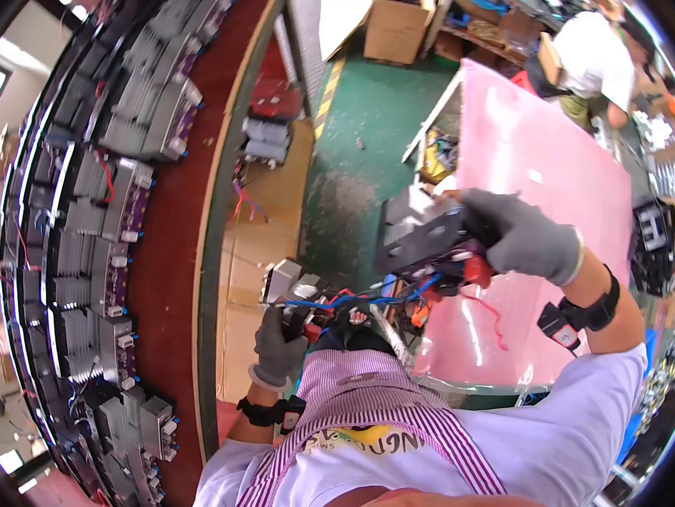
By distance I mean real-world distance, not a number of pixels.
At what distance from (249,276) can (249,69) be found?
0.52 metres

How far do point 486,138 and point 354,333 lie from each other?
0.97 metres

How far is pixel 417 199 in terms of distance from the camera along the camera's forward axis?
0.26 m

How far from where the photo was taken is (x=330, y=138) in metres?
1.26

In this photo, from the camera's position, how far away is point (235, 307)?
68.5 centimetres

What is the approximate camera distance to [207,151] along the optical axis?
0.925 ft

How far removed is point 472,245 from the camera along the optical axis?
0.21 metres

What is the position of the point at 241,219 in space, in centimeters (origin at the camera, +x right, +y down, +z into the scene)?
(-26.3, -9.2, 67.2)

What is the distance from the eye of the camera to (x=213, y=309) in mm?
323

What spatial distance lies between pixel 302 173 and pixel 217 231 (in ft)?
1.39

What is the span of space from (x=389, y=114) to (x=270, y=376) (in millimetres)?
1342

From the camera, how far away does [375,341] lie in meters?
1.06

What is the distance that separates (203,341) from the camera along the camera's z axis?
302mm

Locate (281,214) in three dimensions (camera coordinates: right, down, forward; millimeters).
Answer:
(-147, -104, 668)

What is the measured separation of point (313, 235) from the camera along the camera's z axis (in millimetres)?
1243

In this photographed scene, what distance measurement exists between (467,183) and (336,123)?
1.00m

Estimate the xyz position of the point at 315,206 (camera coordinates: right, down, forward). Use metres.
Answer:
(-0.109, -0.227, 1.250)

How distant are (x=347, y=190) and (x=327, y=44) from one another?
1007mm
